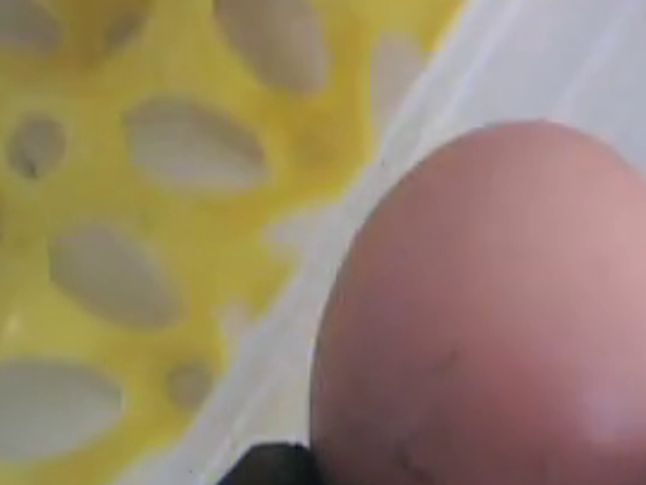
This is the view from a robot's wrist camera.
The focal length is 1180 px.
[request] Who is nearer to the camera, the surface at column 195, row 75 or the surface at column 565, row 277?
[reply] the surface at column 565, row 277
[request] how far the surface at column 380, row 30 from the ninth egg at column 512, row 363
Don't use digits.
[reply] ten centimetres
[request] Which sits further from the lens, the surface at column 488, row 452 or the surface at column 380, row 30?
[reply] the surface at column 380, row 30
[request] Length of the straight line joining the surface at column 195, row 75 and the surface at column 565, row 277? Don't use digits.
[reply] eleven centimetres
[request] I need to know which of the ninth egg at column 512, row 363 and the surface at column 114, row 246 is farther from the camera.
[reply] the surface at column 114, row 246
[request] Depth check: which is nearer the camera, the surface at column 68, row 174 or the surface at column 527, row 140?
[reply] the surface at column 527, row 140
